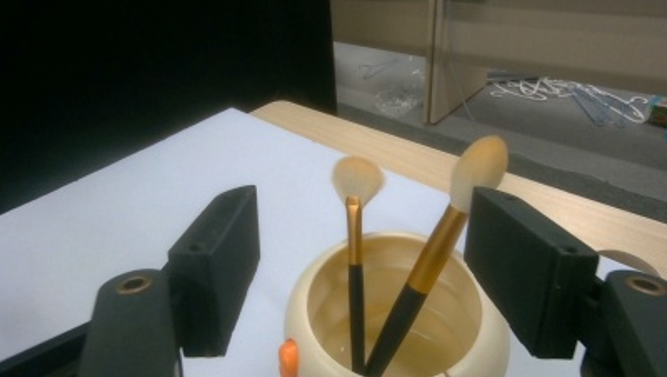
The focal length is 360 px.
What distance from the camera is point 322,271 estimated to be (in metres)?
0.190

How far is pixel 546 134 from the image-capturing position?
1823 mm

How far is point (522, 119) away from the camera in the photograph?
6.431ft

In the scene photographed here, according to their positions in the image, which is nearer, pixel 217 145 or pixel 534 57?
pixel 217 145

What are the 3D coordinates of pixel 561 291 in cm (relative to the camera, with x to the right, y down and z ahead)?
(4.3, 1.9, 6.9)

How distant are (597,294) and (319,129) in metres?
0.512

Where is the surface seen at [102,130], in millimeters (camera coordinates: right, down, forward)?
(-470, -117, 727)

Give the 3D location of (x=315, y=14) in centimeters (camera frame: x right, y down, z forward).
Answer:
(-5.6, -56.1, 115.7)

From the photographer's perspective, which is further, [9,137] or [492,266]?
[9,137]

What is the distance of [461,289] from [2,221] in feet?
1.651

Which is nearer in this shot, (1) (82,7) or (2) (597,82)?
(1) (82,7)

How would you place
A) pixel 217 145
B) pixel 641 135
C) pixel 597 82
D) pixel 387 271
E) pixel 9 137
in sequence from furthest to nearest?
pixel 641 135, pixel 597 82, pixel 9 137, pixel 217 145, pixel 387 271

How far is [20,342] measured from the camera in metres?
0.285

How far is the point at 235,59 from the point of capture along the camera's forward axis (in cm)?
99.0

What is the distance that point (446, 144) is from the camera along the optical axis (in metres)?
1.838

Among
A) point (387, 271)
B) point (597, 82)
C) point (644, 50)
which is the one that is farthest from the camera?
point (597, 82)

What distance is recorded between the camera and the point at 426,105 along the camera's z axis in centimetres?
192.3

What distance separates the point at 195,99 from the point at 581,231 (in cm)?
84.5

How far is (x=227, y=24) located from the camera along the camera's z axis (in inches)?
36.84

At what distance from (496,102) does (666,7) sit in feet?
3.227

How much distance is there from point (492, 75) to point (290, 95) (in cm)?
170.8

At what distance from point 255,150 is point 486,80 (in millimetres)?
2186

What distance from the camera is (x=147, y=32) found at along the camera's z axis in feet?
2.479
